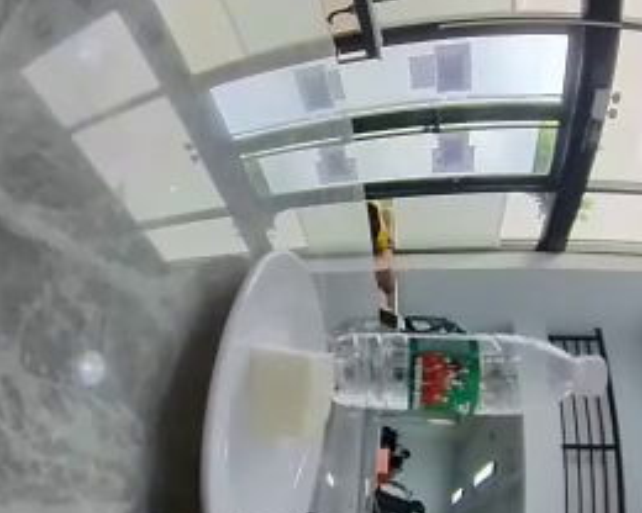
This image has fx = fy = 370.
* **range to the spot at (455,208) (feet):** 15
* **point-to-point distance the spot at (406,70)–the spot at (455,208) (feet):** 6
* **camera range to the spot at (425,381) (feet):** 1
